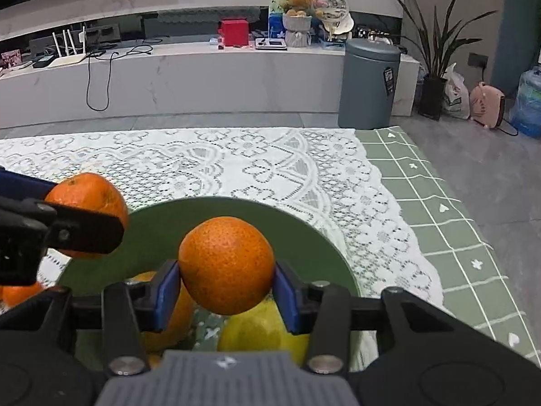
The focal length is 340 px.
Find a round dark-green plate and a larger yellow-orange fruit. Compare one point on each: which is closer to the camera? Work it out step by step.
Round dark-green plate: at (155, 233), depth ≈ 27.2 cm
Larger yellow-orange fruit: at (226, 259), depth ≈ 13.0 cm
Comparison: 13.0 < 27.2
Answer: larger yellow-orange fruit
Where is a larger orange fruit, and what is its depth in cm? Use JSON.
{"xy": [90, 191], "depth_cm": 15.7}
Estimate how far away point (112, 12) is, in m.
1.581
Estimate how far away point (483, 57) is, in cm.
160.2
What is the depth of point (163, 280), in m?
0.113
